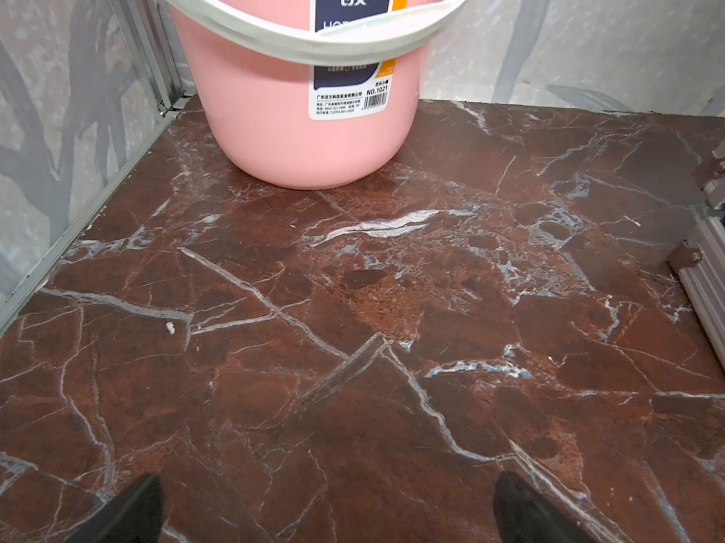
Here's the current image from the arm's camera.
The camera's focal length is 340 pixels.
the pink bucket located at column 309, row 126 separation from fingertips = 19 cm.
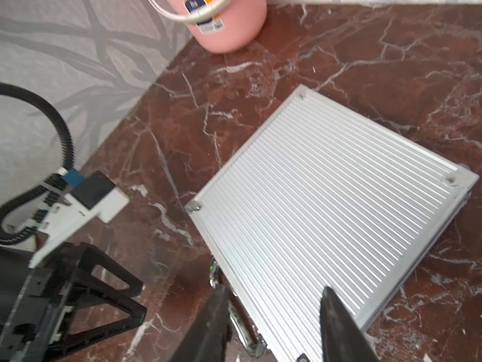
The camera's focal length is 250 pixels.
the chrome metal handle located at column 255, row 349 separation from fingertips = 21 cm.
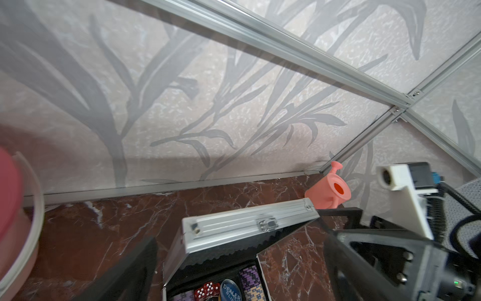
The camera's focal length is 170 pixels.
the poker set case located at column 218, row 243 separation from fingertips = 10 cm.
